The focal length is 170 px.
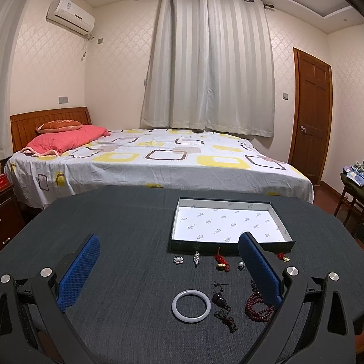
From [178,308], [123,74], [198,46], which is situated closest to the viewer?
[178,308]

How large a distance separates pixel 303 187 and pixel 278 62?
195.5 centimetres

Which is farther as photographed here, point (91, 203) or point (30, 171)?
point (30, 171)

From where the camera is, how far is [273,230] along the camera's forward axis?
1.483 ft

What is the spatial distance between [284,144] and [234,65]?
4.028 ft

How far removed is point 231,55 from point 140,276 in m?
2.263

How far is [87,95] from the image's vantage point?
1921mm

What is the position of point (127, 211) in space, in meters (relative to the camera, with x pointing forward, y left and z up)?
(0.537, 0.176, -0.096)

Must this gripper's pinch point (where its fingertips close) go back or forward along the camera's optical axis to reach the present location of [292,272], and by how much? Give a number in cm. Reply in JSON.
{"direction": "back", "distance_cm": 6.6}

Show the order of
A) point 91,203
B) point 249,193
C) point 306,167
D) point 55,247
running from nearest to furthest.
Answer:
1. point 55,247
2. point 91,203
3. point 249,193
4. point 306,167

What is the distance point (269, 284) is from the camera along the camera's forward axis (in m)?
0.066

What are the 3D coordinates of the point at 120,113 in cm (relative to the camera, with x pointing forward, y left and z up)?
(203.2, 79.3, 90.1)

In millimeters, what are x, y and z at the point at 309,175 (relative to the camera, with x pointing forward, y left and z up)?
(2146, -2005, 116)

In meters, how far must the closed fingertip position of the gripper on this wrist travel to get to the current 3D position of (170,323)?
0.213

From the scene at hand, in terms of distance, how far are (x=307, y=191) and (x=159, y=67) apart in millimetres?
1963

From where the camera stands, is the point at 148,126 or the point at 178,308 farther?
the point at 148,126

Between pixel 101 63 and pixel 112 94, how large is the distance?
54.4 cm

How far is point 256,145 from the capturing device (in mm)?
2063

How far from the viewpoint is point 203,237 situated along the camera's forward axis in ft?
1.400

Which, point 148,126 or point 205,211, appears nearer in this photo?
point 205,211

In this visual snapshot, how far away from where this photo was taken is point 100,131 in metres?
1.553

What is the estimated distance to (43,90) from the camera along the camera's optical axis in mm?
1170

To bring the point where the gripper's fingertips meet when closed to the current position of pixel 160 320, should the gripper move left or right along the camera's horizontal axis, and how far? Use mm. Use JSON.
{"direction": "left", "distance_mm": 22}

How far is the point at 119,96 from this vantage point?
194.2cm

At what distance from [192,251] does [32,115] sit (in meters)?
1.733

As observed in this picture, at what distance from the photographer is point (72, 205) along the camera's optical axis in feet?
1.759

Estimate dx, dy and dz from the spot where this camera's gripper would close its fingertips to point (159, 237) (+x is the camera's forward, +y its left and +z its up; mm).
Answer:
(299, 49, -104)
